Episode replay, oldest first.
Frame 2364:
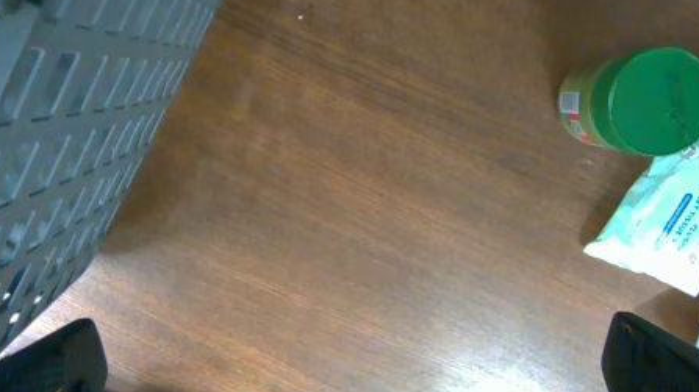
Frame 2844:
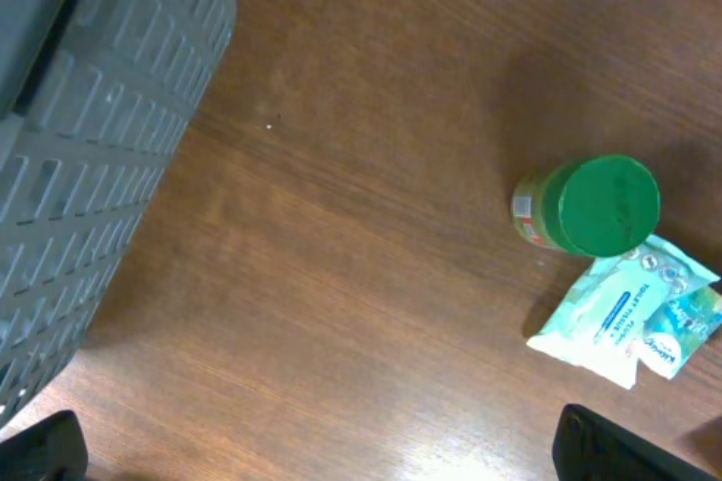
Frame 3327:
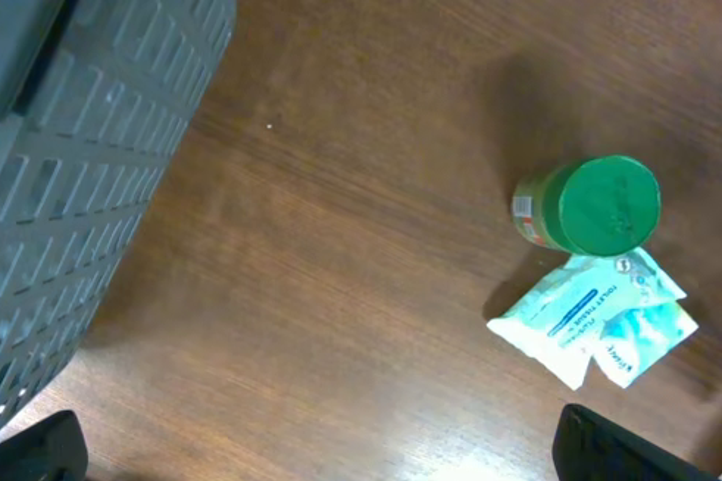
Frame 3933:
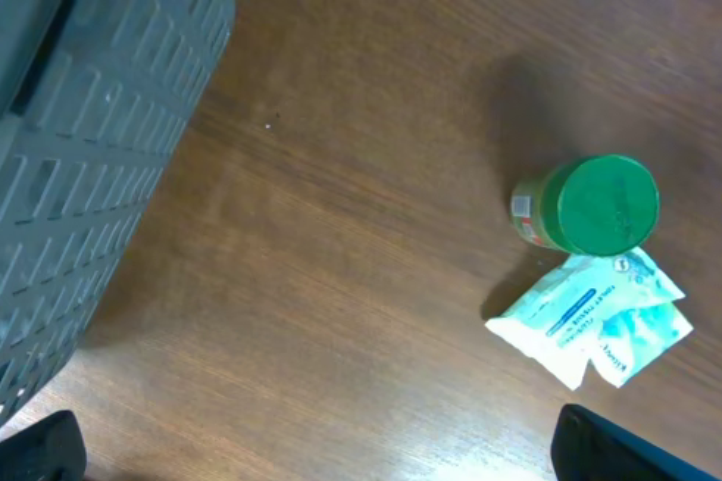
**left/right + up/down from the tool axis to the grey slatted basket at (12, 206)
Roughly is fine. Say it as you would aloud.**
left one hundred eleven millimetres / up sixteen millimetres

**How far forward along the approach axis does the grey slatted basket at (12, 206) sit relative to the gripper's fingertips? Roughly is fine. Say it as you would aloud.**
ninety-two millimetres

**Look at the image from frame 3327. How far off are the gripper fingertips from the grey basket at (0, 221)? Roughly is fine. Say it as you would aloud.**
one hundred forty-three millimetres

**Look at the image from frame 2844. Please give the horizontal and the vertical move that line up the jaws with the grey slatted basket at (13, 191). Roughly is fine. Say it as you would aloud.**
left one hundred eight millimetres / up twenty-three millimetres

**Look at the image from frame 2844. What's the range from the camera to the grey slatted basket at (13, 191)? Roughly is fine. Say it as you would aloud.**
one hundred sixty-five millimetres

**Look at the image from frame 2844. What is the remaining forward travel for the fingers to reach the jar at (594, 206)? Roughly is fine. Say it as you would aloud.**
two hundred twenty millimetres

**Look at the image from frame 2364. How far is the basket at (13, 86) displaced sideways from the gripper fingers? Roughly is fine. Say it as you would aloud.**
left one hundred three millimetres

